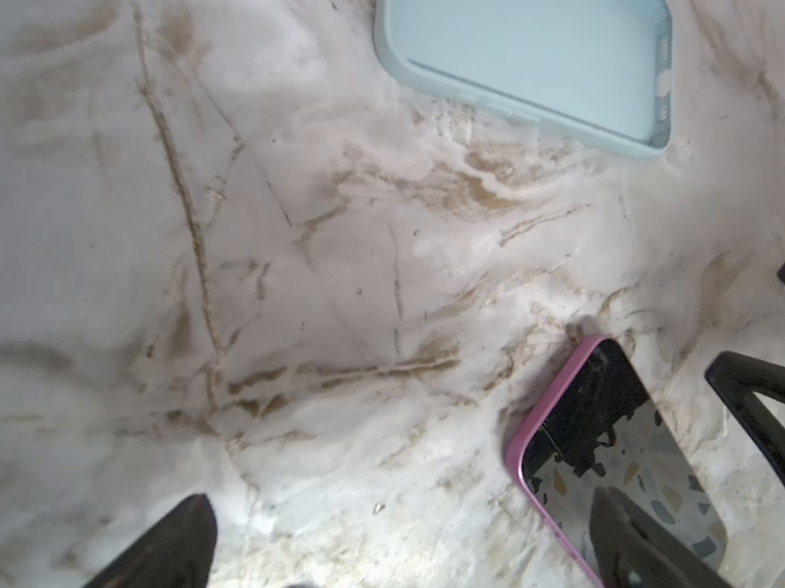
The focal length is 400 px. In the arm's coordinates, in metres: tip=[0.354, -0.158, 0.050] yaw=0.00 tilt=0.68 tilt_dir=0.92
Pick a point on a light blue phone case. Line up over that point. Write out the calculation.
Light blue phone case: pixel (516, 25)
Spot straight below the gripper: (346, 464)
Gap right in the picture ≈ 0.070 m
Gap up in the picture ≈ 0.156 m
Picture right, in the arm's axes = (cos(yaw), sin(yaw)) = (cos(0.00), sin(0.00)) = (1.000, 0.000)
Picture up, in the arm's axes = (-sin(yaw), cos(yaw)) = (0.000, 1.000)
Move = gap right * picture right + gap up * picture up = 0.070 * (1.000, 0.000) + 0.156 * (0.000, 1.000) = (0.070, 0.156) m
New position = tip + move = (0.354, -0.158) + (0.070, 0.156) = (0.424, -0.002) m
Distance to move = sqrt(0.070^2 + 0.156^2) = 0.171 m
Lined up before the move (within 0.02 m)? 0.171 >= 0.02, so no
